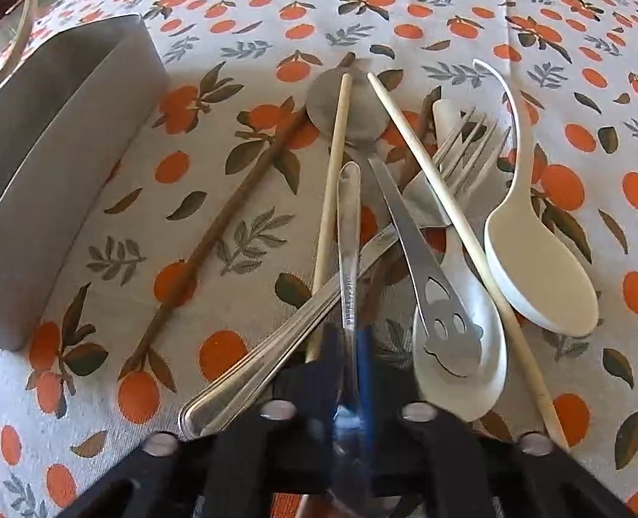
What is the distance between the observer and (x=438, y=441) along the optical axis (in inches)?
2.68

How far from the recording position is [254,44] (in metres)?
0.230

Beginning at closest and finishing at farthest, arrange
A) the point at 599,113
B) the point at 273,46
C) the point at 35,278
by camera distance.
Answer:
the point at 35,278 < the point at 599,113 < the point at 273,46

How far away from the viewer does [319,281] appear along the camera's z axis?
0.473ft

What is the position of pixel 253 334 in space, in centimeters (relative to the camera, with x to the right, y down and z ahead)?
(-2.5, 2.9, 14.1)

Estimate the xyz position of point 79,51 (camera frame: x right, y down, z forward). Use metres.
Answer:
(-0.188, -0.155, 0.214)

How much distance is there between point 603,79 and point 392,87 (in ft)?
0.532

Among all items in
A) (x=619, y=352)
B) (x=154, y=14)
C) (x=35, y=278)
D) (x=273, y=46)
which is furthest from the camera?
(x=154, y=14)

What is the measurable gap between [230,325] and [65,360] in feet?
0.286

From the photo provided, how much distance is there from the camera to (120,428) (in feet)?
0.421

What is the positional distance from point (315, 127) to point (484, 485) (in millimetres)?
173

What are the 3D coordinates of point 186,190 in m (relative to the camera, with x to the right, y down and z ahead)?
(-0.066, -0.033, 0.177)

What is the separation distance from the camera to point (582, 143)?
0.164 m

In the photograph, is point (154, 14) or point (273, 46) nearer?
point (273, 46)

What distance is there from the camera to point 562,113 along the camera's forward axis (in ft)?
0.575

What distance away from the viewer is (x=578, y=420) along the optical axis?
0.357ft

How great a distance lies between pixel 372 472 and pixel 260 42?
0.258 metres

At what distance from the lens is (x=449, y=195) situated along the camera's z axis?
0.143m

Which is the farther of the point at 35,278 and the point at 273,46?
the point at 273,46

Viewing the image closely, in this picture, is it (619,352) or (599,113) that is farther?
(599,113)

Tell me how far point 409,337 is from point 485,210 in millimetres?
66

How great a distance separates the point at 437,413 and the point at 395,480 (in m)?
0.019

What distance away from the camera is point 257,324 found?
0.468ft
